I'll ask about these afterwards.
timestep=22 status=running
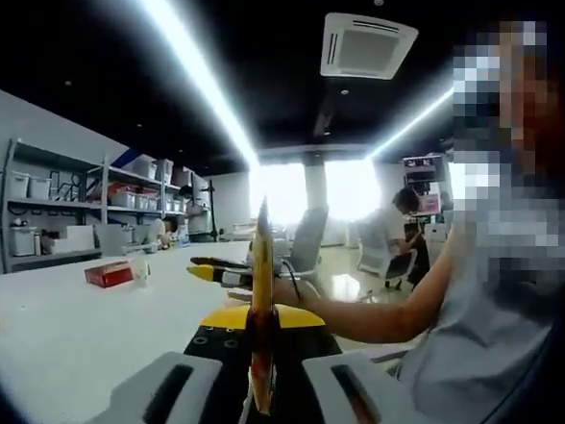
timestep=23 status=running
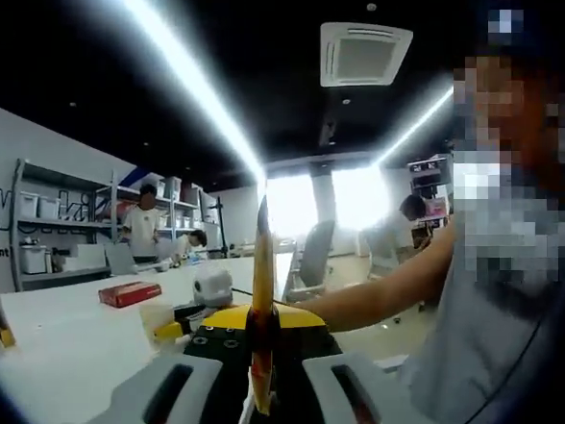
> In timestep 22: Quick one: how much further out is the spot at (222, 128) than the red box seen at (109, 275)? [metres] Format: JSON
{"answer_m": 3.06}
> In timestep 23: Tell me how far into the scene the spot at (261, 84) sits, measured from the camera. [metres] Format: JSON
{"answer_m": 2.17}
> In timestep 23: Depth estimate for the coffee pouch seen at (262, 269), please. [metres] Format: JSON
{"answer_m": 0.10}
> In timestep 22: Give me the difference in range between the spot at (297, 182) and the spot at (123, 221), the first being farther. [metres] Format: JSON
{"answer_m": 2.39}
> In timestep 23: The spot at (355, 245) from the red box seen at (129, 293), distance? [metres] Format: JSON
{"answer_m": 5.14}
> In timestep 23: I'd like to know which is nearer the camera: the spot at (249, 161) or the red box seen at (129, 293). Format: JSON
{"answer": "red box seen at (129, 293)"}
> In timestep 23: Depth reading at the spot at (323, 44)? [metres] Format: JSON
{"answer_m": 1.36}
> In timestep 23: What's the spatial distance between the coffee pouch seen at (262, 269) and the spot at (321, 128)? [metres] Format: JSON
{"answer_m": 3.80}
